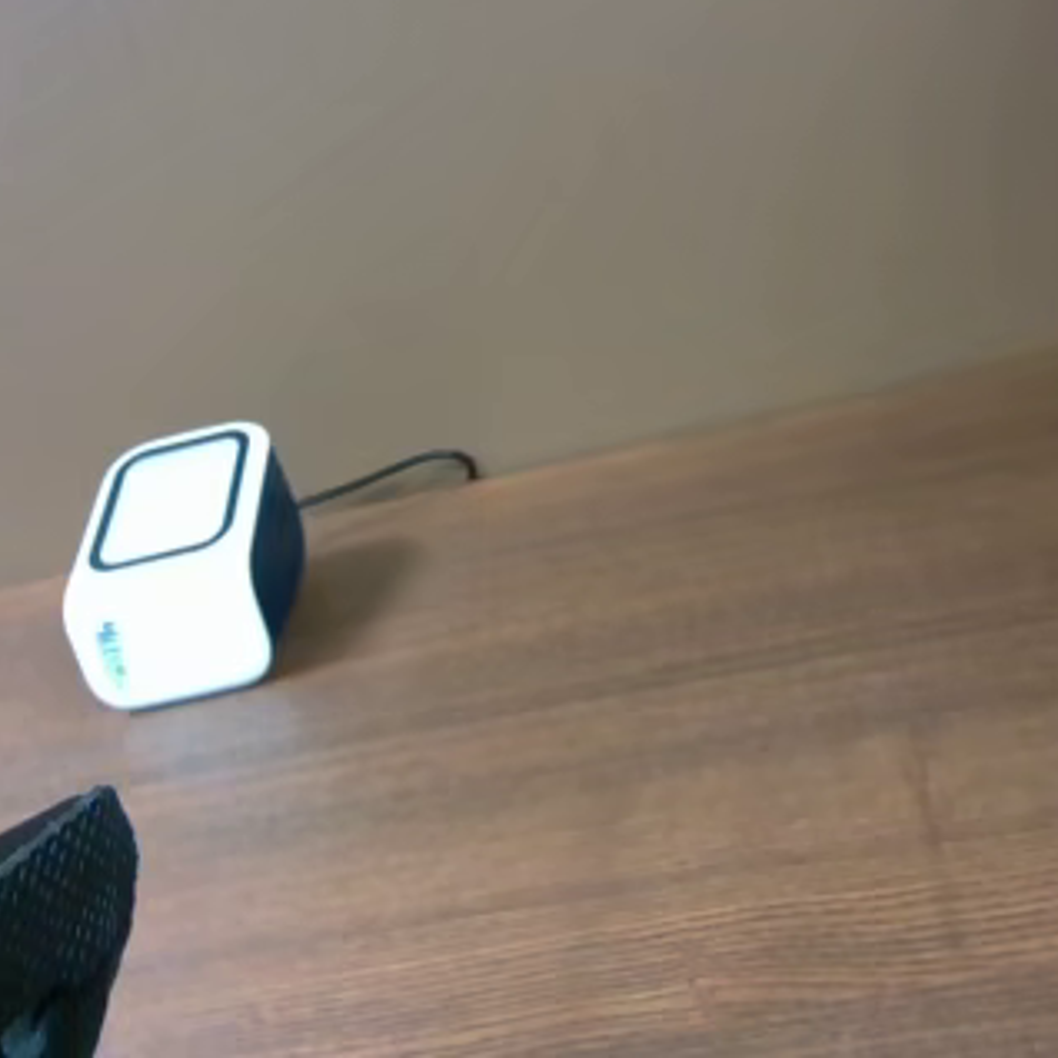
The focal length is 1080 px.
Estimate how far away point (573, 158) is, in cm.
56.7
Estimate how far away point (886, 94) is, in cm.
55.8
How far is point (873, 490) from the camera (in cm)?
52.5
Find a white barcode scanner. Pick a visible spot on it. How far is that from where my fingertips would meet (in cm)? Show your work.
Where the fingertips would meet: at (650, 851), depth ≈ 9.5 cm
White barcode scanner: at (191, 553), depth ≈ 48.6 cm
Forward = object depth − fingertip depth = 48.6 − 9.5 = 39.1 cm
Right of the fingertips ≈ -20.8 cm
Down from the fingertips ≈ 1.0 cm
Straight-line distance = √(forward² + right² + down²) = √(39.1² + (-20.8)² + 1.0²) = 44.3 cm
